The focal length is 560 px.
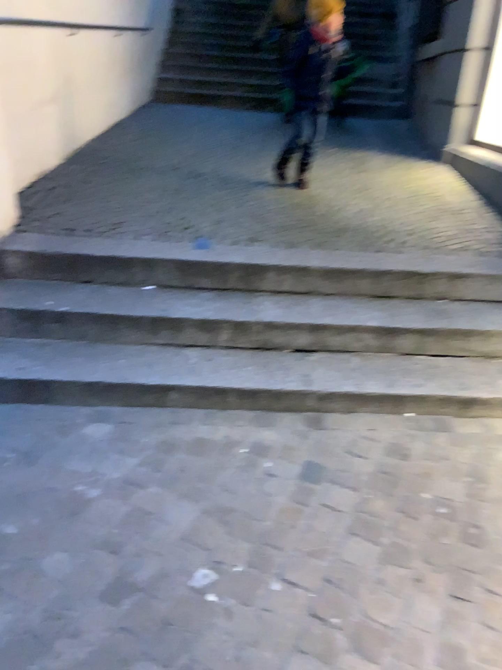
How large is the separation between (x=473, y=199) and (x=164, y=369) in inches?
103

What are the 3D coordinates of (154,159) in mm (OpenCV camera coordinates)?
(-728, -1277, 4234)

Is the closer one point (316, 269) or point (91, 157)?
point (316, 269)

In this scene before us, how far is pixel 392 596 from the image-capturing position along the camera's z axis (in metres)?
1.42

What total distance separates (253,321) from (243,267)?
1.07ft

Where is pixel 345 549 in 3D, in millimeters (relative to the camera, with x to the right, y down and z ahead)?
(265, 617, 1549)

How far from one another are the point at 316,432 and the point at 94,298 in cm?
106

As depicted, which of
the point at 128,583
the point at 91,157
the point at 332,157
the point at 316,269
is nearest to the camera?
the point at 128,583

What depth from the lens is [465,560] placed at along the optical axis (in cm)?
154

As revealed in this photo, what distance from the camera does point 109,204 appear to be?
3170 mm

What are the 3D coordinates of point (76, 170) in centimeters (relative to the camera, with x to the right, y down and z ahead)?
(-118, -107, 377)

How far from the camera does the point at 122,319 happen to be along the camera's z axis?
232 cm

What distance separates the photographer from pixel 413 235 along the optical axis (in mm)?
3012

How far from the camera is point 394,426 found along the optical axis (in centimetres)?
209

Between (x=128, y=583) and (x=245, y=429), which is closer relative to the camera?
(x=128, y=583)

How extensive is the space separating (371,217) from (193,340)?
59.7 inches

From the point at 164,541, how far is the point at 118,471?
0.35m

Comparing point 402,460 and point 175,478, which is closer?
point 175,478

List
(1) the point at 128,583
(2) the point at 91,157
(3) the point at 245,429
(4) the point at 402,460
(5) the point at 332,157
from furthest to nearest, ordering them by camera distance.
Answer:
(5) the point at 332,157, (2) the point at 91,157, (3) the point at 245,429, (4) the point at 402,460, (1) the point at 128,583

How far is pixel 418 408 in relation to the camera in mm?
2201

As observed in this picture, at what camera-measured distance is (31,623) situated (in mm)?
1311

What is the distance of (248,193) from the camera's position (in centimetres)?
359

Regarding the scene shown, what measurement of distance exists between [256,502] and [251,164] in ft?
10.5
